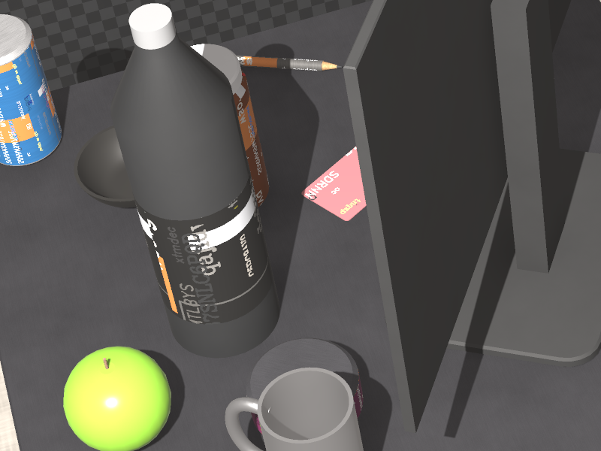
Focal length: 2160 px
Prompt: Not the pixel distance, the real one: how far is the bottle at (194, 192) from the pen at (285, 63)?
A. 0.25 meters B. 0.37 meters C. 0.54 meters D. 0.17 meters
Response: B.

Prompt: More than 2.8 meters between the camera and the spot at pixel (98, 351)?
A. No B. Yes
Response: A.

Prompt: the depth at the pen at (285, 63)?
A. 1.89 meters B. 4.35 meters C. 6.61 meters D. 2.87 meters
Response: A.

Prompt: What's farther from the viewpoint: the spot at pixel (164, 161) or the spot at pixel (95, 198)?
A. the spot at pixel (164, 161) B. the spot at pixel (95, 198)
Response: B.

